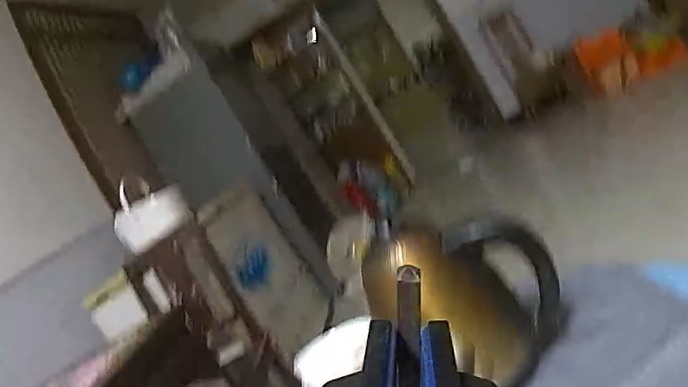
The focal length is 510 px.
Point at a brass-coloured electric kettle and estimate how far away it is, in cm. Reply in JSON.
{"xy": [498, 339], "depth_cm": 49.7}
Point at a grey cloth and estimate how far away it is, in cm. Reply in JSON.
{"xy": [641, 381], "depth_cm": 43.0}
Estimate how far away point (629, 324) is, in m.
0.518
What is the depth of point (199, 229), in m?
1.651
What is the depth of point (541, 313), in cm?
53.0
